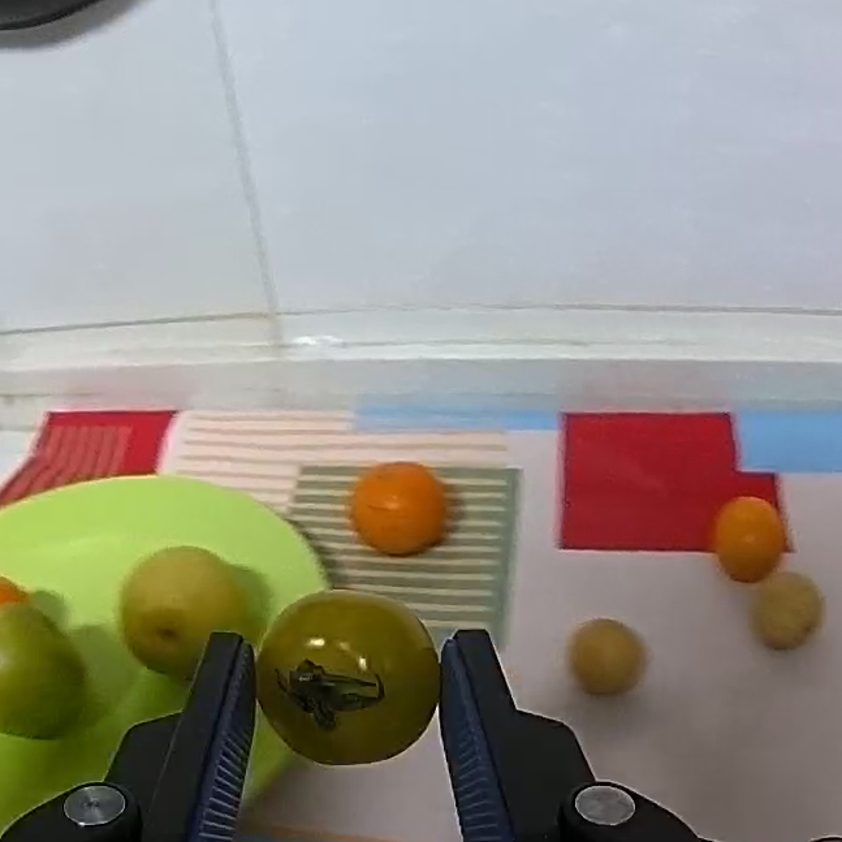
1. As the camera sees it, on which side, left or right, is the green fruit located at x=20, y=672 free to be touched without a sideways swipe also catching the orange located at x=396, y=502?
left
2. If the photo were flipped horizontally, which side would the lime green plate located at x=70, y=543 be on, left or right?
right
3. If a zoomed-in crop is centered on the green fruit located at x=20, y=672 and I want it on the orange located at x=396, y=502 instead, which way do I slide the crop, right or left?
right
